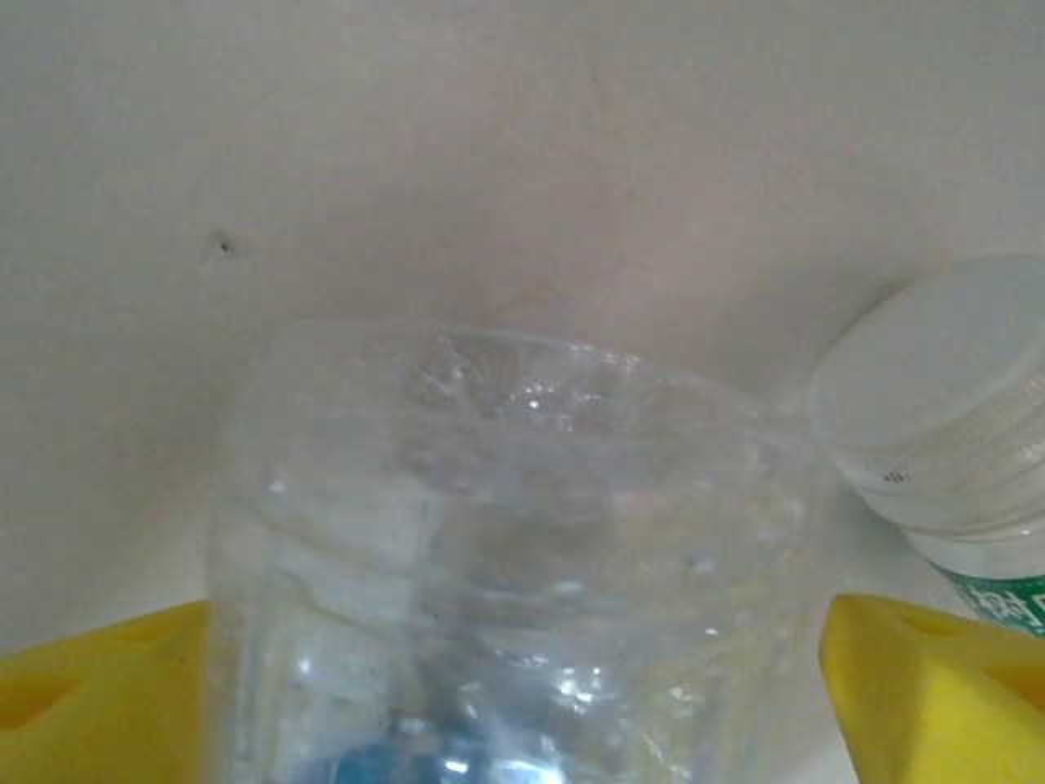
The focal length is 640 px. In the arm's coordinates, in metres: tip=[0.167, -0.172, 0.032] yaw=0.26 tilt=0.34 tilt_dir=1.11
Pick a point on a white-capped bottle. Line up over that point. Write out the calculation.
White-capped bottle: at (939, 425)
Going straight down, the gripper lands at: (509, 572)
Offset right in the image ≈ 0.056 m
Offset up in the image ≈ 0.029 m
Image right, in the arm's axes = (cos(yaw), sin(yaw)) = (cos(0.26), sin(0.26)) = (0.966, 0.257)
Image up, in the arm's axes = (-sin(yaw), cos(yaw)) = (-0.257, 0.966)
Move = offset right × image right + offset up × image up = 0.056 × (0.966, 0.257) + 0.029 × (-0.257, 0.966) = (0.047, 0.042) m
Goal = tip + move = (0.167, -0.172) + (0.047, 0.042) = (0.214, -0.130) m
Distance to move = √(0.047² + 0.042²) = 0.063 m
Lined up before the move (within 0.02 m)? 0.063 ≥ 0.02, so no
